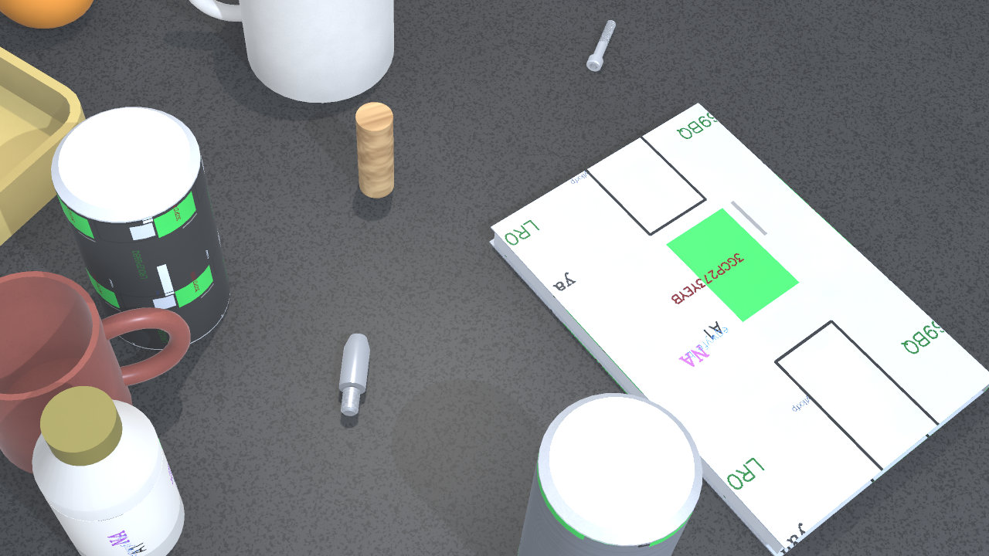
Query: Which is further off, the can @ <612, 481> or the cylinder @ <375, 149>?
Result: The cylinder.
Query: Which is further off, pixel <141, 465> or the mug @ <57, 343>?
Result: The mug @ <57, 343>.
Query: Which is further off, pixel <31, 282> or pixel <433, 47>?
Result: Pixel <433, 47>.
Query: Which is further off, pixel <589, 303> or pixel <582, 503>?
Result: Pixel <589, 303>.
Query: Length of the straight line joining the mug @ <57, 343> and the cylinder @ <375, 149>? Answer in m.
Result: 0.191 m.
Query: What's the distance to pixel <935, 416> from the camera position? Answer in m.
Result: 0.636 m.
